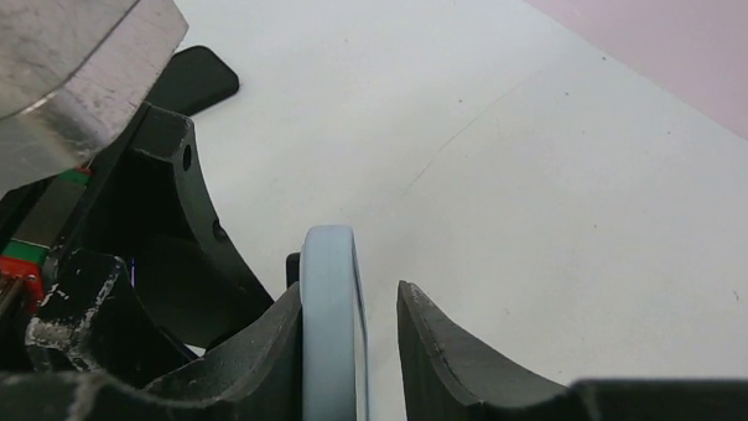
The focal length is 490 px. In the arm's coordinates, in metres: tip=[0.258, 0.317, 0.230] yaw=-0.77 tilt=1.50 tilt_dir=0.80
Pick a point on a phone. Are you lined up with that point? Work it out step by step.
Phone: pixel (331, 346)
Spot straight below the gripper: (354, 293)
Error right in the image: about -0.007 m
Error up in the image: about -0.029 m
Image right, in the arm's axes = (cos(yaw), sin(yaw)) = (cos(-0.77), sin(-0.77)) = (0.718, -0.696)
Image up, in the arm's axes = (-sin(yaw), cos(yaw)) = (0.696, 0.718)
Move = error right * image right + error up * image up = -0.007 * (0.718, -0.696) + (-0.029) * (0.696, 0.718) = (-0.025, -0.016) m
Goal = tip + move = (0.258, 0.317) + (-0.025, -0.016) = (0.233, 0.301) m
Distance to move = sqrt((-0.025)^2 + (-0.016)^2) = 0.030 m
Lined up (within 0.02 m)? 0.030 >= 0.02, so no
